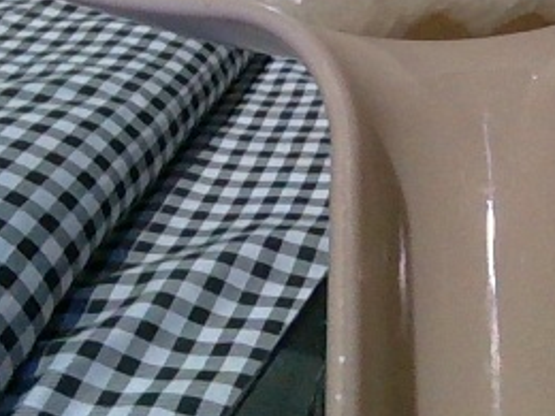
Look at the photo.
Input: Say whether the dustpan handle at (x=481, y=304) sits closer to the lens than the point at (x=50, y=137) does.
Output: Yes
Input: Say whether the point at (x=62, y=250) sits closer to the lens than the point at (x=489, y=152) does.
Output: No
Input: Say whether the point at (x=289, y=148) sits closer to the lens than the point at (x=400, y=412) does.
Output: No
